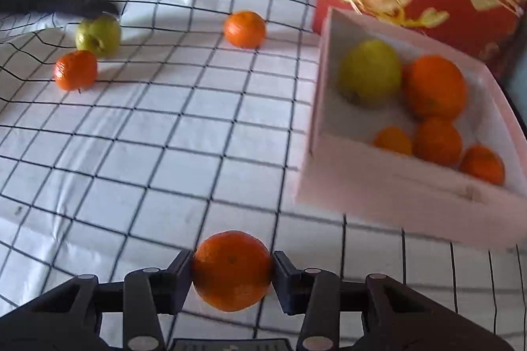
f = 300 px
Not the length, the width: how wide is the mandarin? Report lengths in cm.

3.5

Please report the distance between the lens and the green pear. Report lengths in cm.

22.0

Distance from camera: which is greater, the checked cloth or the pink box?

checked cloth

